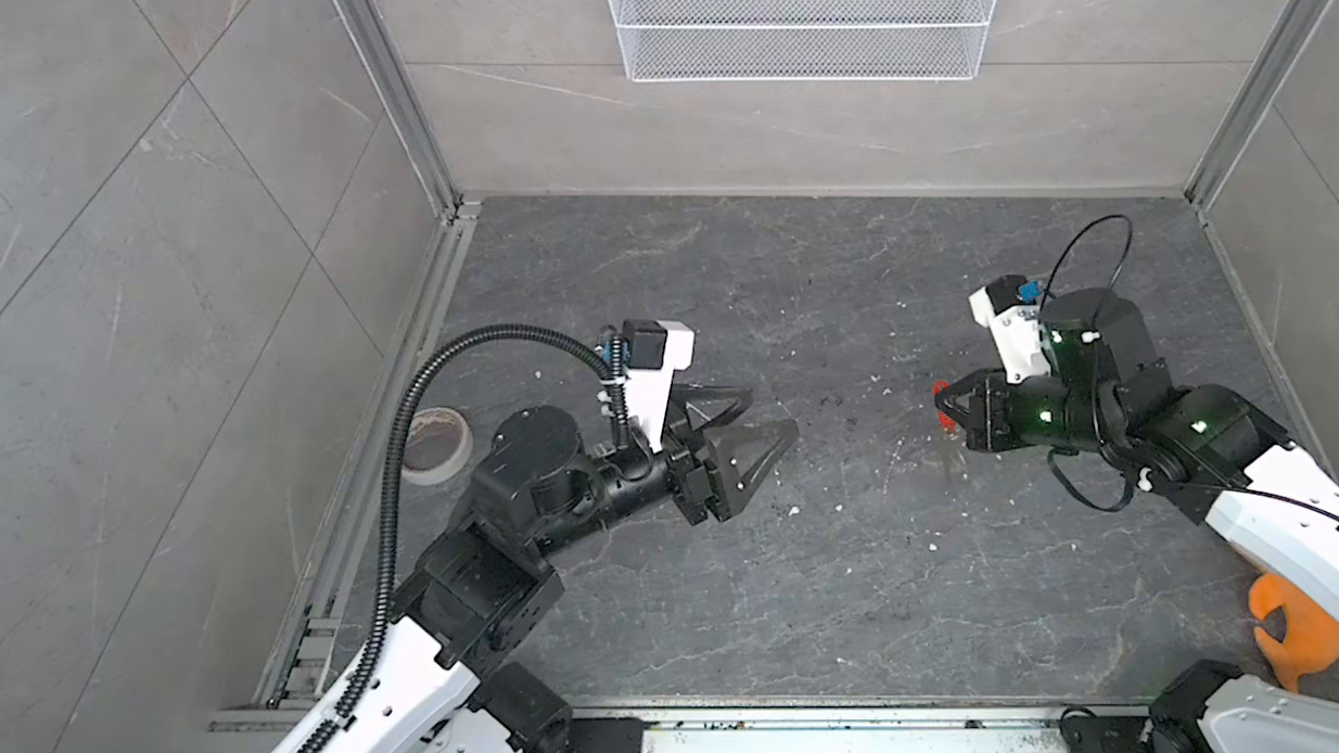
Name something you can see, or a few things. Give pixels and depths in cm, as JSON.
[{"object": "white wire mesh basket", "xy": [903, 18], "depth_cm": 89.7}]
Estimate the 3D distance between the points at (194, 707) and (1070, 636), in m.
0.871
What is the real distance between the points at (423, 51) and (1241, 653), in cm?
121.5
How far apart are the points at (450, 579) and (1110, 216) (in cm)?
103.4
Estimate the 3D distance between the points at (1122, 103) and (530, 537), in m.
0.984
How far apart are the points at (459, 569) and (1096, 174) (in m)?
1.026
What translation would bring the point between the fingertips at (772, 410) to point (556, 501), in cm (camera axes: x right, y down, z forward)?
-13.9, 3.6, -12.7
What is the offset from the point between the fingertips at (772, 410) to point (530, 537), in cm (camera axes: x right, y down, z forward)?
-15.4, 5.8, -13.3
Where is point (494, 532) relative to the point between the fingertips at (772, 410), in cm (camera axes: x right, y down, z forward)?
-18.7, 6.3, -10.6
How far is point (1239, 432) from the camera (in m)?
0.521
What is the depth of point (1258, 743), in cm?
59.6
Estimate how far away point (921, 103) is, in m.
1.141
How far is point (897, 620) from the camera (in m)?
0.837
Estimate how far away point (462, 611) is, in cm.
50.2
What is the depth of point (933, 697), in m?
0.797
